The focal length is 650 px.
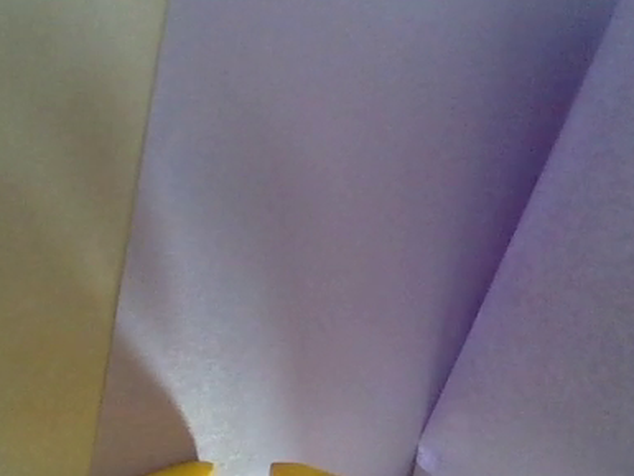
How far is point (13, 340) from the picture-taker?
62mm

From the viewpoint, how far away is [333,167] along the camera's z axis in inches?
3.43

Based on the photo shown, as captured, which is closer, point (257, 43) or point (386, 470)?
point (257, 43)

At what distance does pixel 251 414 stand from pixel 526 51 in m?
0.073

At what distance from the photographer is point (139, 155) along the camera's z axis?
6.5 centimetres

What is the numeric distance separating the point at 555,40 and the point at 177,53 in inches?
2.98

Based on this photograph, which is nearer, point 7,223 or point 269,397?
point 7,223

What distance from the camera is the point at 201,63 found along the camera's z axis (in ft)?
0.220

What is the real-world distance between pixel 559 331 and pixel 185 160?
0.218ft

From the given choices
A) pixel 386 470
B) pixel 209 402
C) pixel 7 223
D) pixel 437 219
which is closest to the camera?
pixel 7 223

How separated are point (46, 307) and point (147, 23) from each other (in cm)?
3.0

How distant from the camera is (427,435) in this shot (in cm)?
13.4

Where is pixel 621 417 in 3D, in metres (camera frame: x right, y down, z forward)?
(0.041, 0.024, 0.092)

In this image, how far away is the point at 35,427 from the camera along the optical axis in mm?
68

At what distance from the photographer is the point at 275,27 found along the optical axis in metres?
0.072

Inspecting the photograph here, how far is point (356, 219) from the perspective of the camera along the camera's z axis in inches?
3.74

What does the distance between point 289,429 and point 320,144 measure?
0.153 ft

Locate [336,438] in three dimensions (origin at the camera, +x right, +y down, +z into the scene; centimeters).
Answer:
(0.3, 3.5, 11.4)

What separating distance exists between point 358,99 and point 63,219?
4.2cm

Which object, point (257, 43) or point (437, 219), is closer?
point (257, 43)

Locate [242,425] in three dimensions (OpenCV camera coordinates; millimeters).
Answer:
(-11, 28, 94)

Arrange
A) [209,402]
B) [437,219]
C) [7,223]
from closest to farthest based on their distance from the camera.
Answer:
[7,223] → [209,402] → [437,219]

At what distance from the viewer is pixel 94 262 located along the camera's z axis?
0.066 metres
